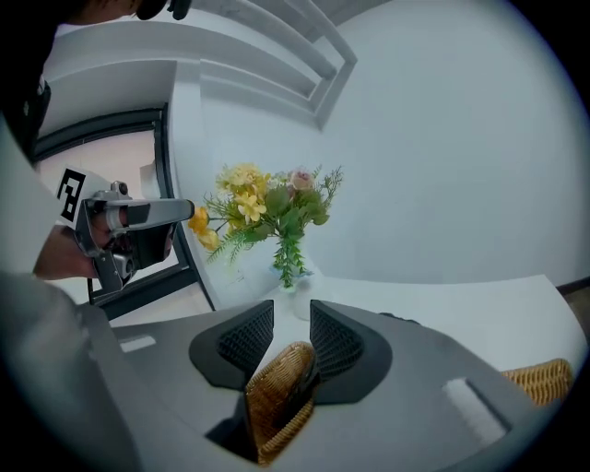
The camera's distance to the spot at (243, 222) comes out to 215 mm.
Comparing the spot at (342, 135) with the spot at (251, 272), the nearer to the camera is the spot at (251, 272).
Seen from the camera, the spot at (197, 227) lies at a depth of 174 mm.
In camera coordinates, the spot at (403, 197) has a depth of 729 mm.
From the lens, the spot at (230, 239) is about 222 mm away.
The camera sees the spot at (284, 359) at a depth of 136 mm.
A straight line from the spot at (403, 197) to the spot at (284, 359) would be 988 mm long.
